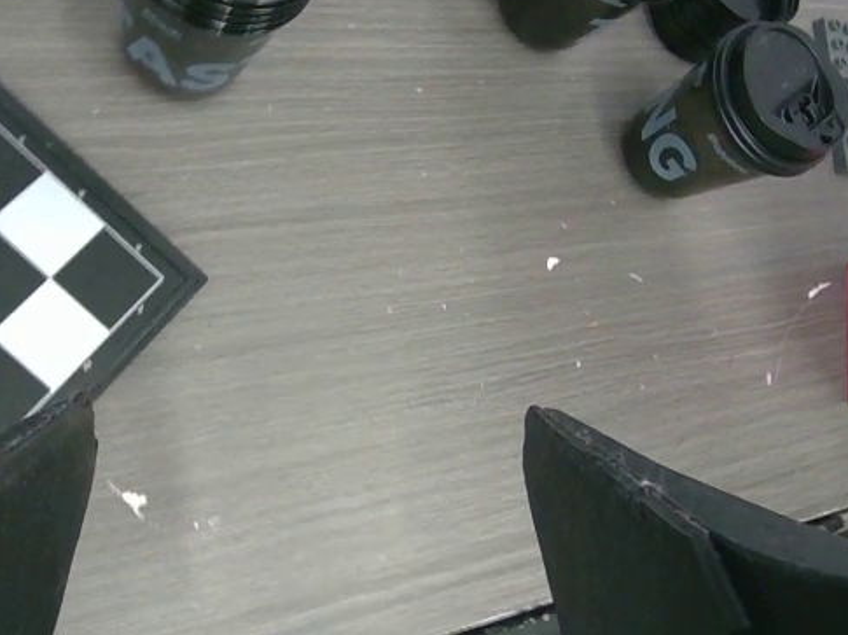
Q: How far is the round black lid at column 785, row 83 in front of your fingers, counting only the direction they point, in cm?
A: Roughly 29 centimetres ahead of the tips.
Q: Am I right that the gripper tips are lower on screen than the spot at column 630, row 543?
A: No.
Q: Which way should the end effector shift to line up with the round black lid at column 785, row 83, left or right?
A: right
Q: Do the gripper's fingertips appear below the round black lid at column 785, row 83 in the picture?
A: Yes.
